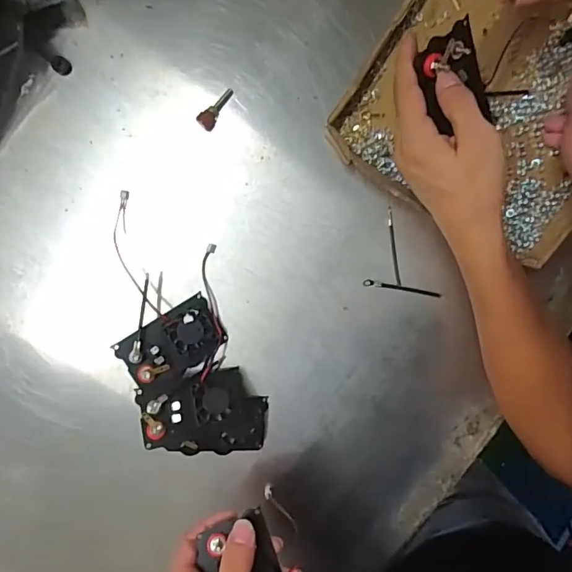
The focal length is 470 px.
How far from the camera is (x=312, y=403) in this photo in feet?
1.481

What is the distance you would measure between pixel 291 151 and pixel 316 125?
0.031m

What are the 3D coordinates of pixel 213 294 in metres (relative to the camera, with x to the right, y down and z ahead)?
(-0.067, 0.008, 0.434)

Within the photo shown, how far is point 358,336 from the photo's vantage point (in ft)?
1.446

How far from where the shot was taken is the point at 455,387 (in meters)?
0.450

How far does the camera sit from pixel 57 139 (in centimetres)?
40.6

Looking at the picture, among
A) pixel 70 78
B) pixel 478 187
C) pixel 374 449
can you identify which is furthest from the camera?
pixel 374 449

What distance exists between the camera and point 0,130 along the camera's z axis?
0.397 metres

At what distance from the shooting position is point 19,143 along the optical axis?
0.404 meters

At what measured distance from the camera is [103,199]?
418 mm

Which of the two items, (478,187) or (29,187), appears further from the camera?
(29,187)

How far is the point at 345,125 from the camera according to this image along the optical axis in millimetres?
414

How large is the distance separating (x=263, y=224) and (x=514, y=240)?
9.12 inches

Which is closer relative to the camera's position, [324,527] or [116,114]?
[116,114]

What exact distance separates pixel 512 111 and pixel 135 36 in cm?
33.7

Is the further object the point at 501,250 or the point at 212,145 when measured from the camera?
the point at 212,145

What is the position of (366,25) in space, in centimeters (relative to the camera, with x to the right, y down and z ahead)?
(7.0, -22.7, 40.4)

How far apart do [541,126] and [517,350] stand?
0.204 metres

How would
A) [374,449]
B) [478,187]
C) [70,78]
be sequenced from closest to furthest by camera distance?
[478,187] → [70,78] → [374,449]

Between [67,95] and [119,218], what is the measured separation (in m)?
0.112

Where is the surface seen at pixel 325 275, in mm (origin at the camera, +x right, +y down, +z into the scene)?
(37, -10, 435)

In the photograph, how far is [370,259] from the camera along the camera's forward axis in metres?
0.433

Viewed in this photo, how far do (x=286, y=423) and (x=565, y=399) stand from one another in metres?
0.244
